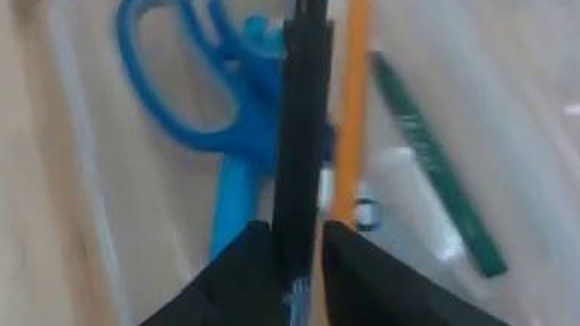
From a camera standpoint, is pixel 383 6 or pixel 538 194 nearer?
pixel 538 194

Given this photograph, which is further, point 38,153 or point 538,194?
point 38,153

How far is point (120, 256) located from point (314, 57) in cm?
13.3

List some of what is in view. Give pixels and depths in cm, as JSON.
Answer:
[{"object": "black pen", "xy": [296, 108], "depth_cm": 9.7}, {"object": "orange pencil", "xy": [353, 80], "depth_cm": 17.2}, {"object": "green pen", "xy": [441, 187], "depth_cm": 17.4}]

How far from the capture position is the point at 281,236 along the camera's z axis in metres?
0.100

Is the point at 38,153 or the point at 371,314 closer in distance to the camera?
the point at 371,314

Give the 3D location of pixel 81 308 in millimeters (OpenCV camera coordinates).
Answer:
(-83, 58, 188)

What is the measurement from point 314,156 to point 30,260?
0.156 meters

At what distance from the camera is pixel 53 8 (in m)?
0.224

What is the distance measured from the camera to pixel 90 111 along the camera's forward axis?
0.208m

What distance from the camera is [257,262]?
8.3 cm

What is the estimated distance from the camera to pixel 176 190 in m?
0.193

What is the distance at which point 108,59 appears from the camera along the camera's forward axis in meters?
0.212

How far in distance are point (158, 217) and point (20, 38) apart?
0.117 m

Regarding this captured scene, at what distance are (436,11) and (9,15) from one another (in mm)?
197

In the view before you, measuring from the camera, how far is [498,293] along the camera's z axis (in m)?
0.166

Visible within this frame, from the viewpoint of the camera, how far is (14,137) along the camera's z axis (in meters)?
0.212

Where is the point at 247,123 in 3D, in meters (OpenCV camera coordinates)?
(-0.015, -0.014, 0.169)
